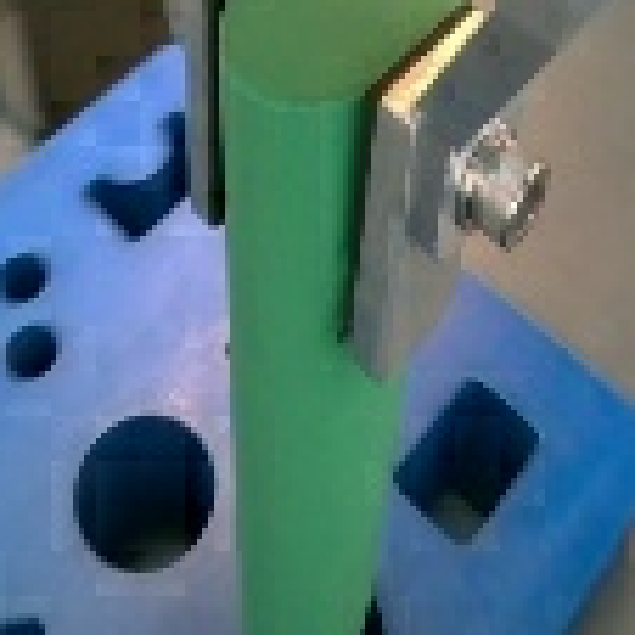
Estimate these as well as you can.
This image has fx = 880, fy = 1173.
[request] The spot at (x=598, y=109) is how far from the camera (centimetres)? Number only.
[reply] 43.8
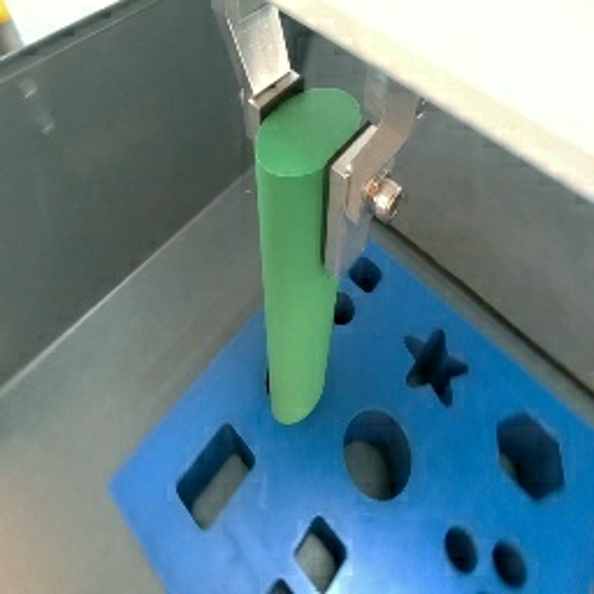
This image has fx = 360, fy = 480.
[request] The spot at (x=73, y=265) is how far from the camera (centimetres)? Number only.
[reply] 29.9
